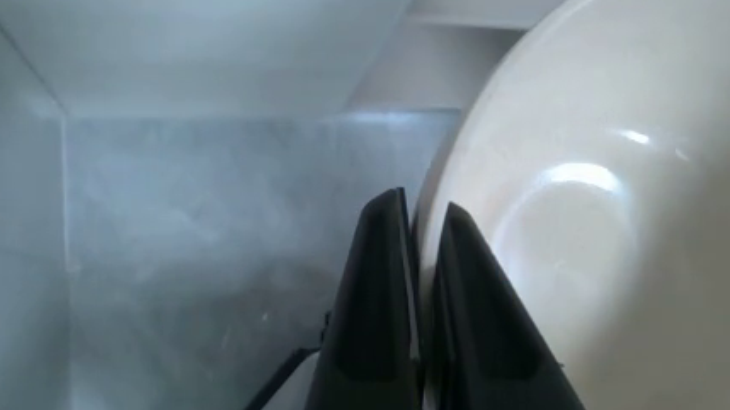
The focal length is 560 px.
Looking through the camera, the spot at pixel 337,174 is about 101.9 cm away.
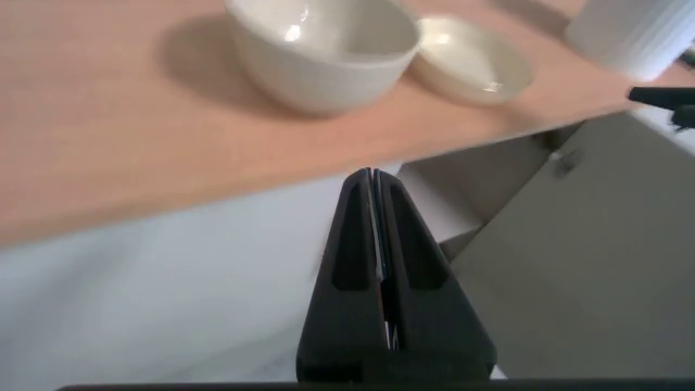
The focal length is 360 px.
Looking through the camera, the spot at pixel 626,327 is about 58.7 cm away.
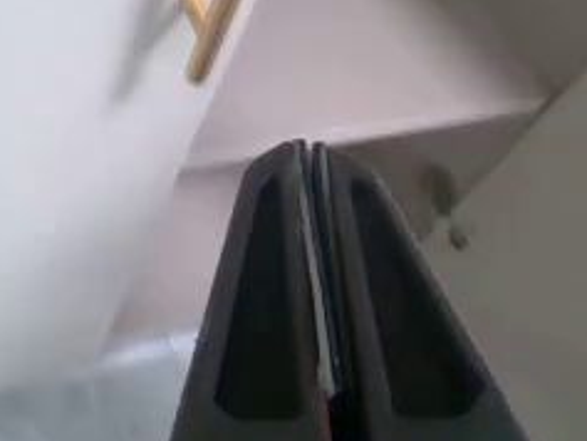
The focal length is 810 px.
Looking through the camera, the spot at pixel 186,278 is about 81.3 cm away.
